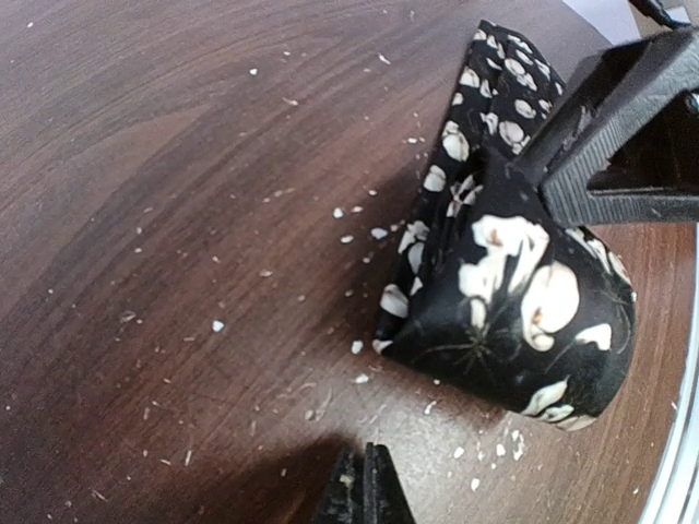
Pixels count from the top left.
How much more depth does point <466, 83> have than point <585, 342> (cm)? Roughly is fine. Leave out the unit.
9
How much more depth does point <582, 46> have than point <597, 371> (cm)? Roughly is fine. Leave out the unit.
20
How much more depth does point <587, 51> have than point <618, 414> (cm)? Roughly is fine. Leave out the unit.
14
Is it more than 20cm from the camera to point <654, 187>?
nope
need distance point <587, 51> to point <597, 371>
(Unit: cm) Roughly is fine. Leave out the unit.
36
